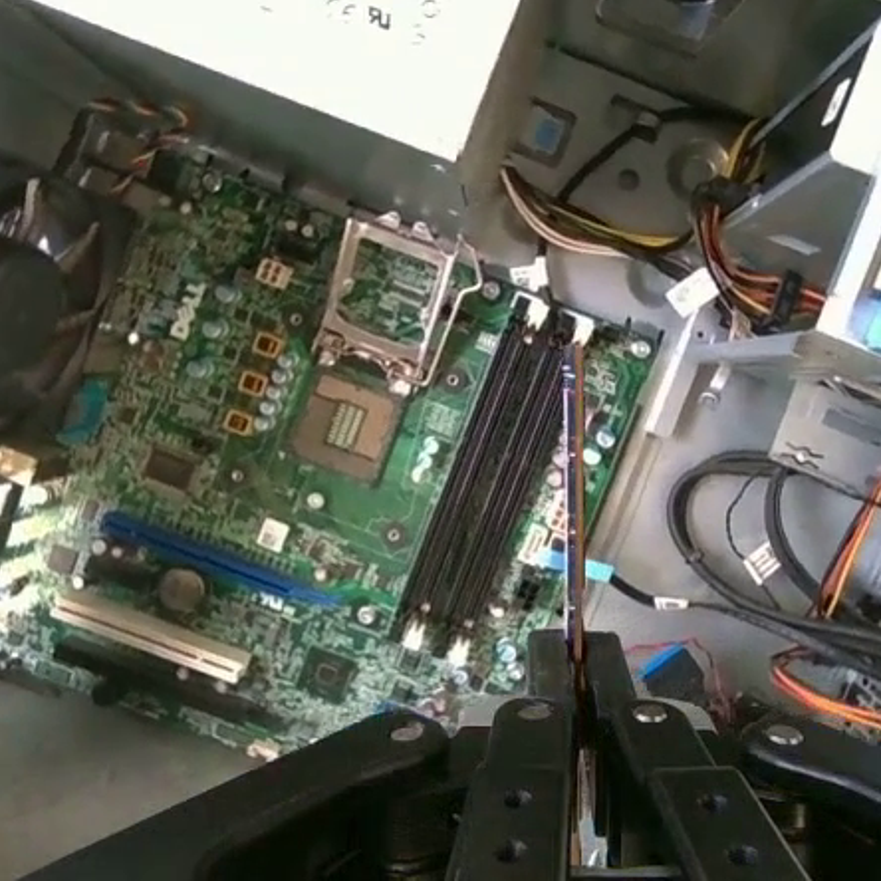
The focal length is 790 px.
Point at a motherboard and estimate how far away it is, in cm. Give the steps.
Position in the image: (296, 534)
Edge pixels: (227, 743), (408, 233)
Span in the image = √((408 - 227)² + (743 - 233)²) = 541 px
Real span ≈ 24.3 cm
Depth = focal length · real span / span in the image = 790 · 24.3 / 541 = 35.5 cm
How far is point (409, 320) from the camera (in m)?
0.347
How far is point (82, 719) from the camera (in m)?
0.342
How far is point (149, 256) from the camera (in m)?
0.343
